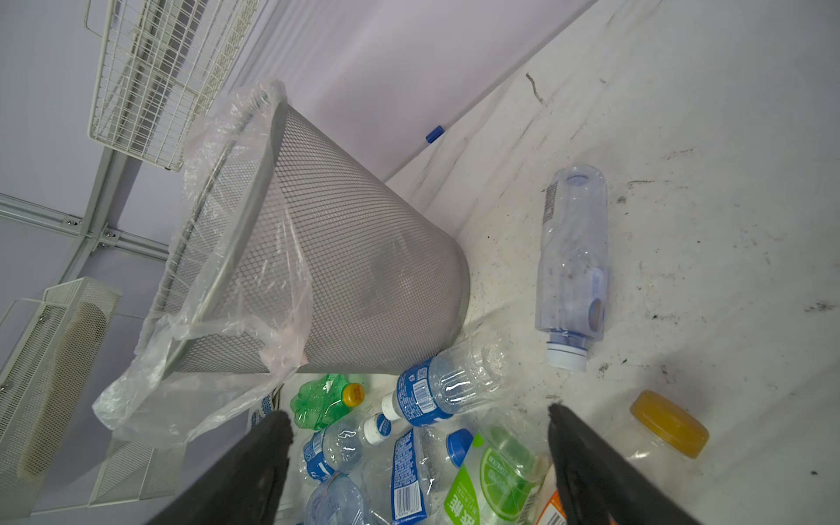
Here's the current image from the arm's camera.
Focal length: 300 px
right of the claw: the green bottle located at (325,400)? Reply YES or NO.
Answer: NO
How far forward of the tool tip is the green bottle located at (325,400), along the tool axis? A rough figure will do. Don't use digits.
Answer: twenty-seven centimetres
